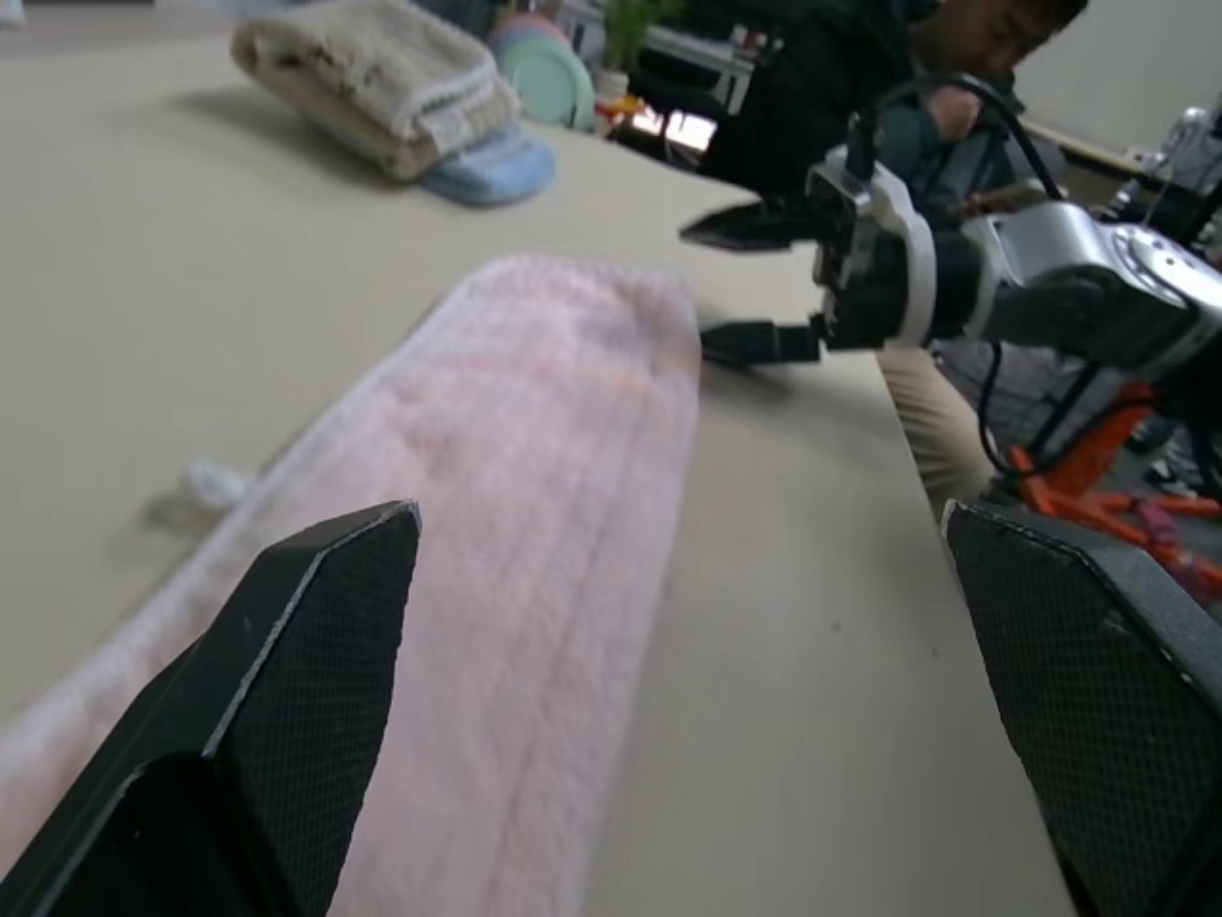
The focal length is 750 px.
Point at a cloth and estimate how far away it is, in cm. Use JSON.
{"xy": [531, 415], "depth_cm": 29.0}
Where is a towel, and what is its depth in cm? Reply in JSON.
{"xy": [510, 167], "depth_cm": 52.3}
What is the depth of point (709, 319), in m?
0.443
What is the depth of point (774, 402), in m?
0.382
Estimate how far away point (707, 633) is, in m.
0.231
